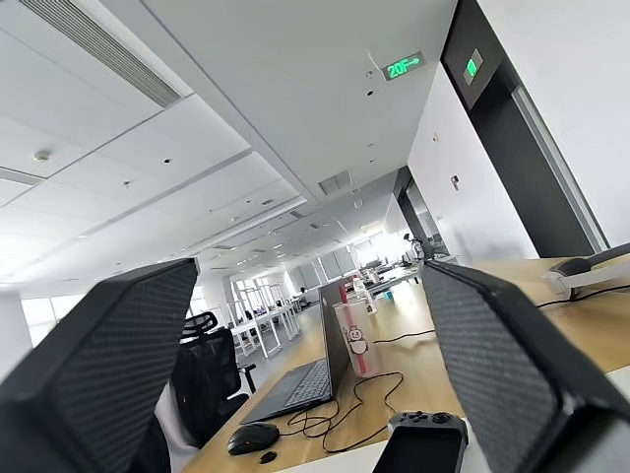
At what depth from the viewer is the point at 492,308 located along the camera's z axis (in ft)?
0.199

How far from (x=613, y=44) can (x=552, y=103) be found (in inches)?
19.08

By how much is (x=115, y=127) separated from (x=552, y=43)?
276.4cm

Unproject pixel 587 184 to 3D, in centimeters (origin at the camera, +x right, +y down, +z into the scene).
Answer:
(159.0, -39.6, 173.8)

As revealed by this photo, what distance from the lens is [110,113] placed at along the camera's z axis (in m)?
2.010

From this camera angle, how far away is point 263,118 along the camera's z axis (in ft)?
8.312

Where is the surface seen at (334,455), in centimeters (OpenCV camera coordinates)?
(2.7, 29.6, 43.4)

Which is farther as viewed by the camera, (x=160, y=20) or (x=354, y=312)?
(x=160, y=20)

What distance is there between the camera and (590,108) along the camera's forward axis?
152.6cm

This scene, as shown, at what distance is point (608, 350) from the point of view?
0.414 m

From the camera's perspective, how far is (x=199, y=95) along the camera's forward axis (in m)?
2.060

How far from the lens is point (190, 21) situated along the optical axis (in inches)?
62.85

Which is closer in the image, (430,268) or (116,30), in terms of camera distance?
(430,268)

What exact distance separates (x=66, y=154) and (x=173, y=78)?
99.8 centimetres

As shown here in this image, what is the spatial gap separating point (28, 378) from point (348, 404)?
2.012ft

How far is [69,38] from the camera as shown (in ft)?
4.908

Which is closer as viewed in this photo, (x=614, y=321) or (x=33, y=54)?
(x=614, y=321)
